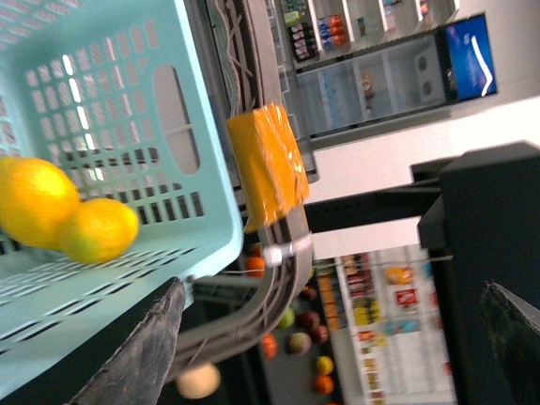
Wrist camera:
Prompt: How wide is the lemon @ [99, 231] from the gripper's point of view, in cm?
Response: 5.3

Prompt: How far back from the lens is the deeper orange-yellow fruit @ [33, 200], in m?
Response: 0.308

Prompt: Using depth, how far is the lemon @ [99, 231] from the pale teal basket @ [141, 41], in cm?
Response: 18.3

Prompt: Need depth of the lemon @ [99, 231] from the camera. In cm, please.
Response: 31.8

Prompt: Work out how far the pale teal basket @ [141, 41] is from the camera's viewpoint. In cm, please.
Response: 35.3

